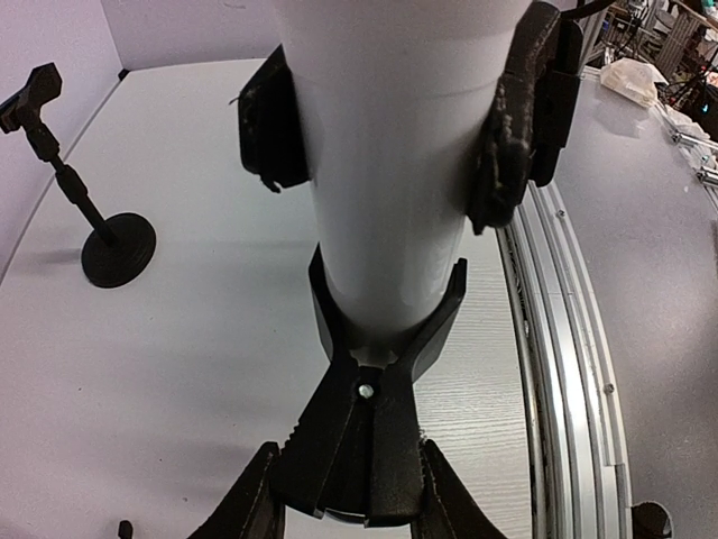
the empty stand at x=112, y=241 observed depth (centimetres):
41.9
sensor-to-black clip at x=365, y=416 distance (centimetres):
8.5
the spot at pixel x=304, y=186 depth value (centimetres):
49.6
